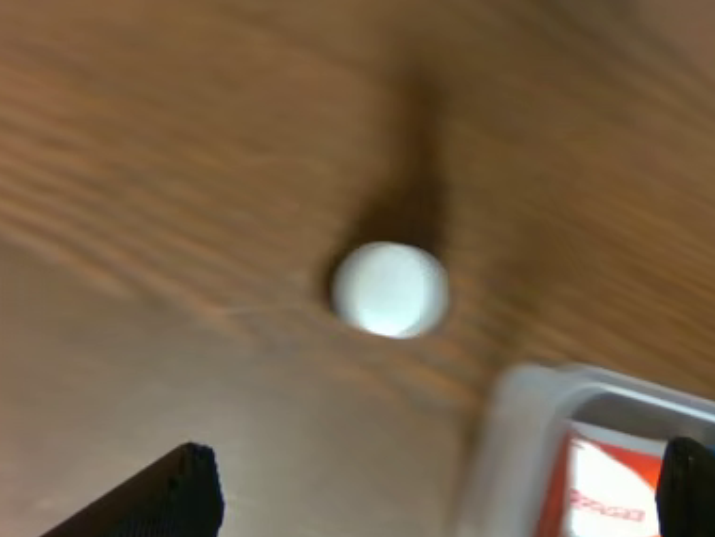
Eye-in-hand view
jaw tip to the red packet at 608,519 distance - 214 millimeters
